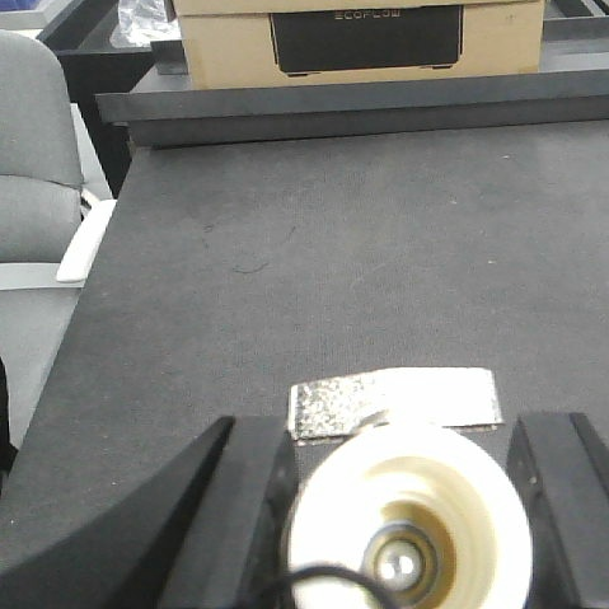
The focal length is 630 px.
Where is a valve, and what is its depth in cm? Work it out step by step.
Position in the image: (406, 509)
Edges: (290, 515), (525, 515)
Size in the image = 525 − 290 = 235 px
Actual size ≈ 3.5 cm
Depth = focal length × actual size ÷ size in the image = 630 × 3.5 ÷ 235 = 9.4 cm
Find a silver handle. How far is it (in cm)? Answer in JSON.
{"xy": [392, 398], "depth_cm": 13.9}
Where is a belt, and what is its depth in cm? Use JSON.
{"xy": [444, 398], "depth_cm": 14.3}
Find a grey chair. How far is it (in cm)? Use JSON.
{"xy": [31, 153], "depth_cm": 105.7}
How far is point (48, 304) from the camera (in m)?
1.168
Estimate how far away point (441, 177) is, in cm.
81.6
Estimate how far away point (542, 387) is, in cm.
55.9
